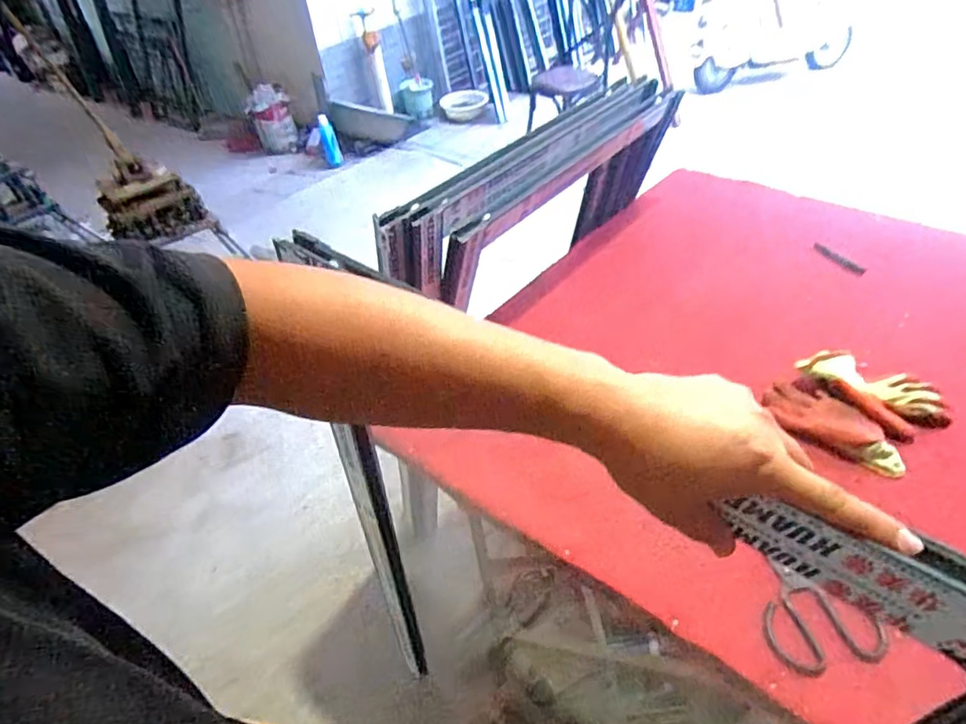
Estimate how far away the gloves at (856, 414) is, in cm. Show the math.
Edges: (794, 363), (947, 427)
Actual span ≈ 27.4 cm
Span in pixels = √((947 − 794)² + (427 − 363)²) = 166 px
Focal length ≈ 560 px
Distance = focal length × actual span / span in pixels = 560 × 27.4 / 166 = 92.4 cm
